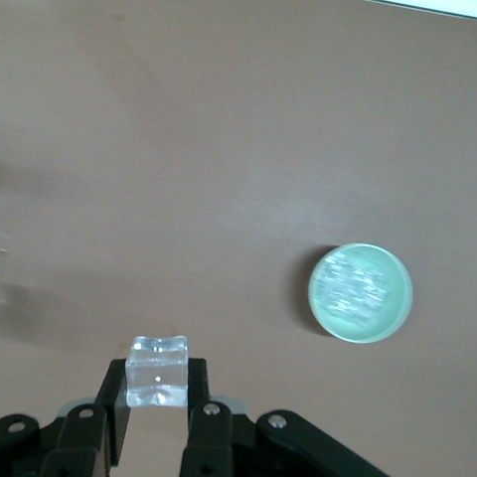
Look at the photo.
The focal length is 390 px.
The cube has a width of 24 millimeters.
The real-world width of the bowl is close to 141 millimeters.
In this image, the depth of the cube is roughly 145 millimeters.
